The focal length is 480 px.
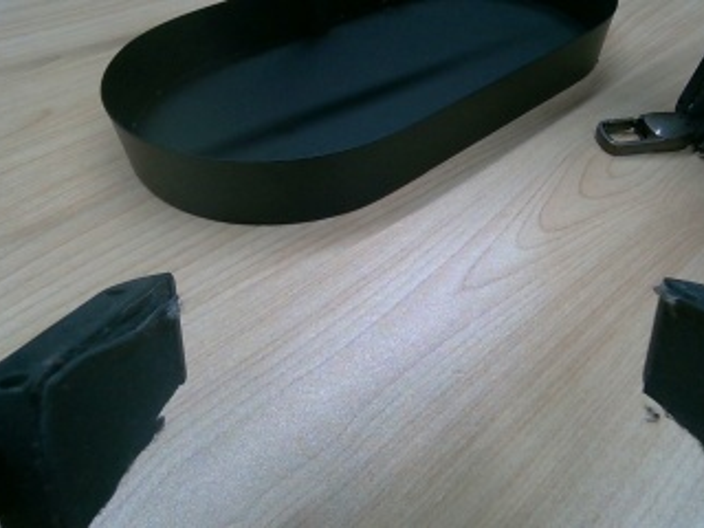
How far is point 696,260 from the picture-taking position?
175 mm

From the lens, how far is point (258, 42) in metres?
0.29

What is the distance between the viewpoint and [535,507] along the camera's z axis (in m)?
0.12

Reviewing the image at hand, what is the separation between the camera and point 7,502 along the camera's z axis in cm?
5.9

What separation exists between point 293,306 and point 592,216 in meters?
0.13

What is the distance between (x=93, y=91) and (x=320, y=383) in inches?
8.79

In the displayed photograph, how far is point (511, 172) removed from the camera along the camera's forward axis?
211 millimetres

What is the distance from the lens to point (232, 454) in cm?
13.4

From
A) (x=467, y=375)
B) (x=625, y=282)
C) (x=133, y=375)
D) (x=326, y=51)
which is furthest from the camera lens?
(x=326, y=51)

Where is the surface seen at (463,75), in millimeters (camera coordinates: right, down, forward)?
(63, -107, 268)

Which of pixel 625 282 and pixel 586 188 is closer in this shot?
pixel 625 282

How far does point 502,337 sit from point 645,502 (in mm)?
58

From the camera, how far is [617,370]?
14.7 cm

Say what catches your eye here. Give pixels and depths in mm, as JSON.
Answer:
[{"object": "tray", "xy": [265, 185], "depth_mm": 179}, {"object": "clip", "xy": [632, 135], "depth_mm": 227}]

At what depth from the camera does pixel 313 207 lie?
0.19 meters

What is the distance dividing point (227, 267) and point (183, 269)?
16 millimetres

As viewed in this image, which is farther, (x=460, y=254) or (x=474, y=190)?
(x=474, y=190)

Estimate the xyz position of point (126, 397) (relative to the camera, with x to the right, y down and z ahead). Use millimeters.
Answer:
(-34, 20, 74)
